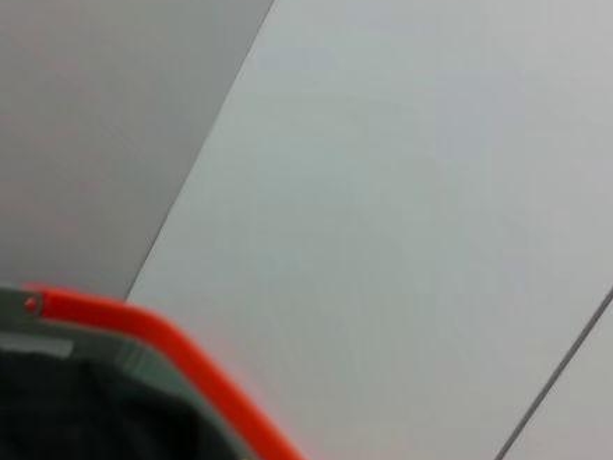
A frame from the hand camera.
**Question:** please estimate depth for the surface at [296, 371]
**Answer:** Close to 631 millimeters.

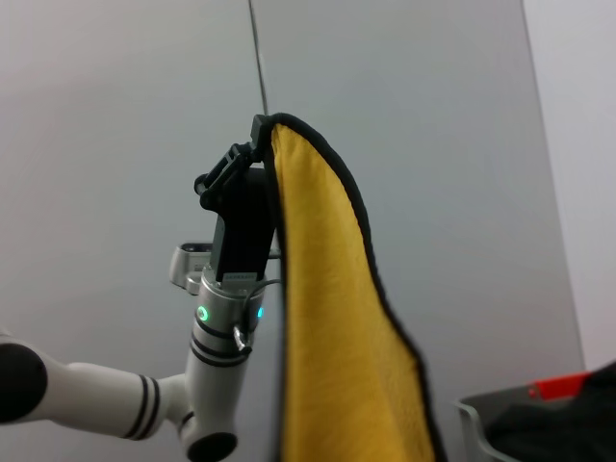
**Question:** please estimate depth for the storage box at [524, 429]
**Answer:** Close to 535 millimeters.

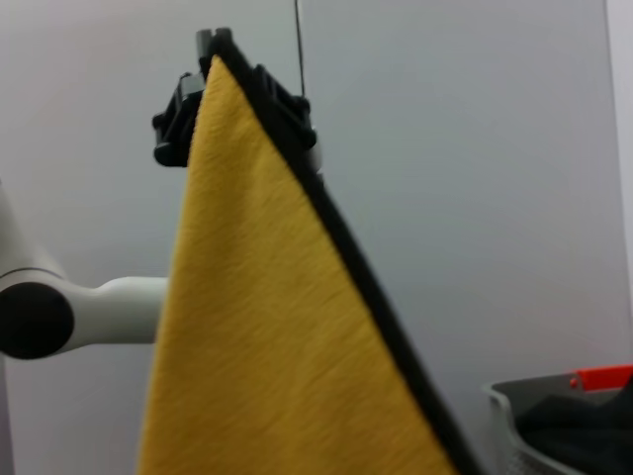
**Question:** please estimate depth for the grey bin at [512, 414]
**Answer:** Close to 557 millimeters.

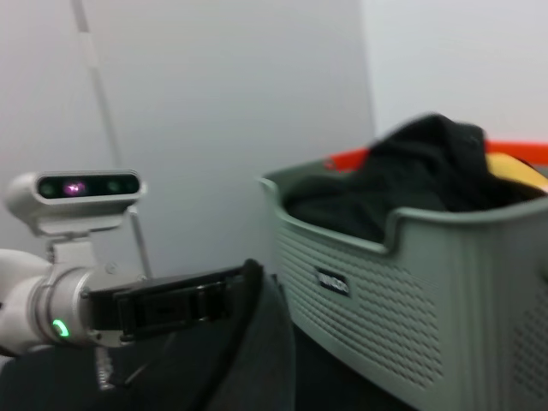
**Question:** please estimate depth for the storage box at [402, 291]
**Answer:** Close to 422 millimeters.

